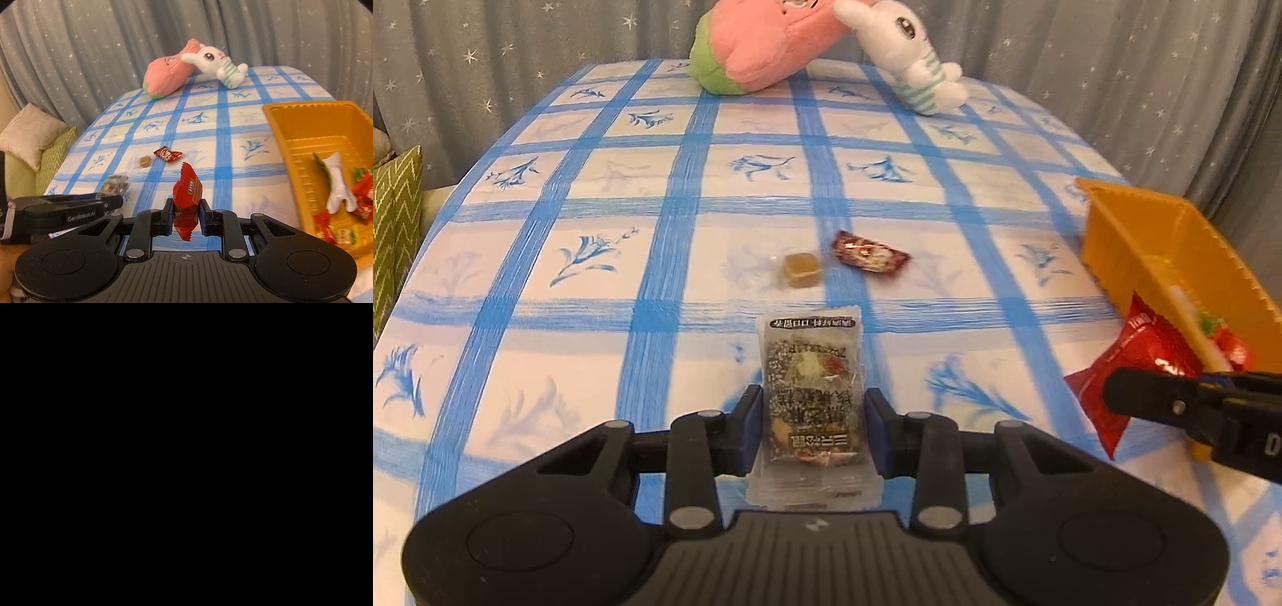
<question>Estimate, in the real 3D scene, the distance from the spot at pixel x=200, y=48 to the orange tray at pixel x=303, y=131.</question>
<answer>39.1 cm</answer>
<question>Which of these two is further from the camera: the spot at pixel x=312, y=137, the red wafer packet at pixel x=188, y=198?</question>
<answer>The spot at pixel x=312, y=137</answer>
<question>Answer this for the image: the orange tray at pixel x=303, y=131 closer to the camera than the spot at pixel x=87, y=139?</question>
<answer>Yes</answer>
<question>How far from the camera would you say the spot at pixel x=200, y=48 is?</question>
<answer>45.9 cm</answer>
<question>Figure out whether the spot at pixel x=179, y=185 or the spot at pixel x=254, y=150 is nearer the camera.</question>
<answer>The spot at pixel x=179, y=185</answer>
<question>Tell me the depth offset from the spot at pixel x=200, y=201 to the spot at pixel x=202, y=159.</question>
<answer>17.8 cm</answer>
<question>The spot at pixel x=179, y=185 from the red wafer packet at pixel x=188, y=198, distance?</question>
<answer>1.2 cm</answer>
